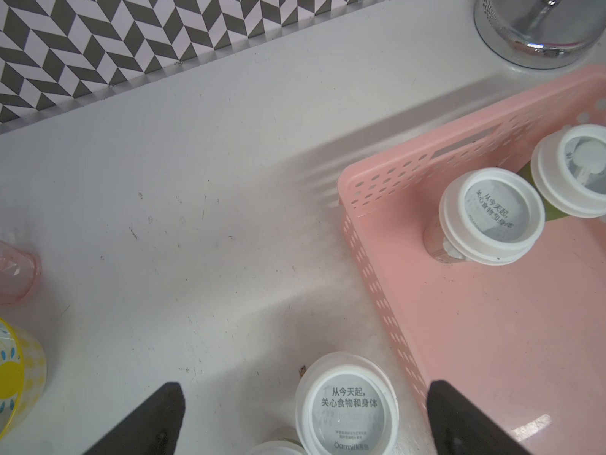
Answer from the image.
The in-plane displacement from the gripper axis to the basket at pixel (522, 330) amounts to 22.7 centimeters right and 9.6 centimeters down.
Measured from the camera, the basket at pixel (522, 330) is 24.6 centimeters away.
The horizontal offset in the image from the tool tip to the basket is 22.7 centimeters right.
